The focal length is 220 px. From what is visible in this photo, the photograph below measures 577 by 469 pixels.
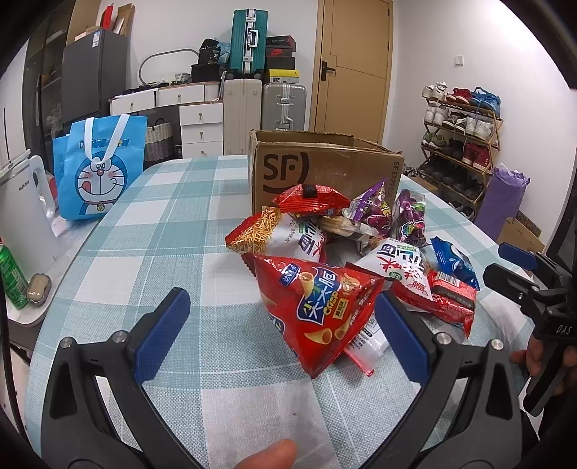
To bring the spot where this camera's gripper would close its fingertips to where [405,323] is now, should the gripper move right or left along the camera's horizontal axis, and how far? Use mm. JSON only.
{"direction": "right", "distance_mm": 53}

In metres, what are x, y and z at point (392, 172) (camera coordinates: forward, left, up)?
(0.393, -0.219, 0.113)

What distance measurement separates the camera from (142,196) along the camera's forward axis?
52.4 centimetres

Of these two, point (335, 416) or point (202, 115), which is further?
point (202, 115)

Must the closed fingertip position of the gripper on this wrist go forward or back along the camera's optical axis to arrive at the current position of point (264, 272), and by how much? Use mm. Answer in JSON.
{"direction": "forward", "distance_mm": 59}

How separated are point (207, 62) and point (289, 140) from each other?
7.990 ft

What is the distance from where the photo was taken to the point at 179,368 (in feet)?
0.604

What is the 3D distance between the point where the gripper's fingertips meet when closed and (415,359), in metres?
0.086

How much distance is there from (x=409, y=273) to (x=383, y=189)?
0.204 metres

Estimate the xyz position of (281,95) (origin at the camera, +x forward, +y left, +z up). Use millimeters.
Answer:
(2321, 5, 1605)

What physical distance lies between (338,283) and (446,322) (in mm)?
206

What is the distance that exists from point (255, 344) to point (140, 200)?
1.613 feet

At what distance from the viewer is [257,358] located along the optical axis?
0.684ft

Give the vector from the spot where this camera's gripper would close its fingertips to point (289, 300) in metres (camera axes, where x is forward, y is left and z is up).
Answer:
(0.054, -0.007, -0.026)

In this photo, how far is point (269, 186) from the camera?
0.382 meters

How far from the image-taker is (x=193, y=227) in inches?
16.48

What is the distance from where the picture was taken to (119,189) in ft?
2.109

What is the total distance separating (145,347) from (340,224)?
0.287 m

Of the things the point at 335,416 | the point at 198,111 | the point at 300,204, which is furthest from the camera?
the point at 198,111

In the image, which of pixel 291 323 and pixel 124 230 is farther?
pixel 124 230

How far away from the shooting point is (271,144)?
343 millimetres

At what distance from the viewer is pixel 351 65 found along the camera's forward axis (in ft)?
8.836

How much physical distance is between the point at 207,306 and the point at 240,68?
9.012ft

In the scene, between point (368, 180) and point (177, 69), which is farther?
point (177, 69)

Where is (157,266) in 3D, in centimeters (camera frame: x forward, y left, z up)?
(31.3, 20.0, -6.0)

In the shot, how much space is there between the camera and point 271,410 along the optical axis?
0.521ft

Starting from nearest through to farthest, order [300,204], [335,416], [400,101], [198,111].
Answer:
[335,416] → [300,204] → [198,111] → [400,101]
